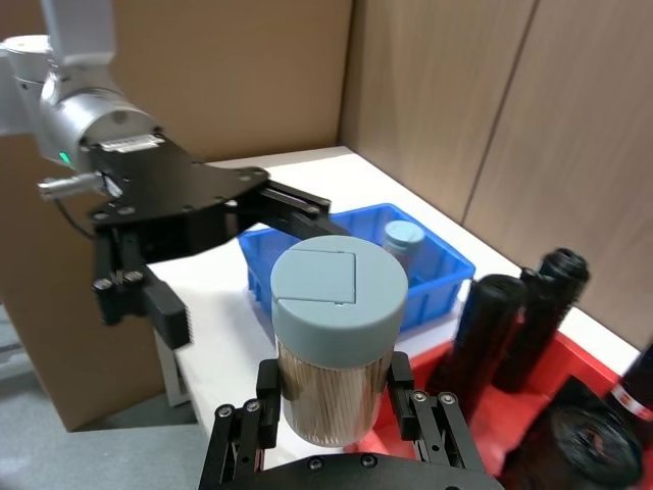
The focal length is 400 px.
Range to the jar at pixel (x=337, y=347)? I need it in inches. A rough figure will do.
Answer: 5
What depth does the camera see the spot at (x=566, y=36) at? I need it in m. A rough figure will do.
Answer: 0.48
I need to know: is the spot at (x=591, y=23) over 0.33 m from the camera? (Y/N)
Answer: Y.
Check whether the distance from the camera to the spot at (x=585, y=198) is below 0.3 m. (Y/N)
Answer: N.
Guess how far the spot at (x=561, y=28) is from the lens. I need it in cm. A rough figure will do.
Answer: 48
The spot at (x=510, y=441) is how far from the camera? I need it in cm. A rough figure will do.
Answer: 37
